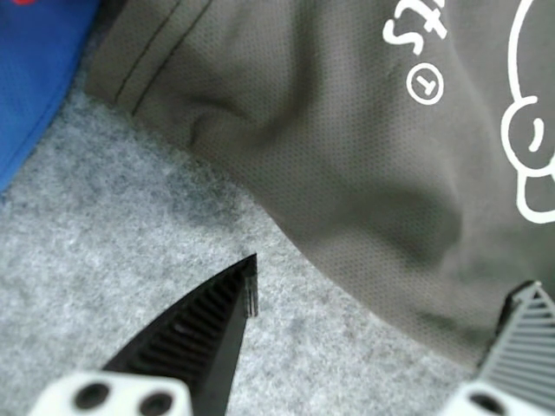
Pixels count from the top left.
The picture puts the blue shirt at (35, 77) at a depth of 0.113 meters.
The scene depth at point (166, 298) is 0.132 meters.
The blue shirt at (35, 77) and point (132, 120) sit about 0.028 meters from each other.
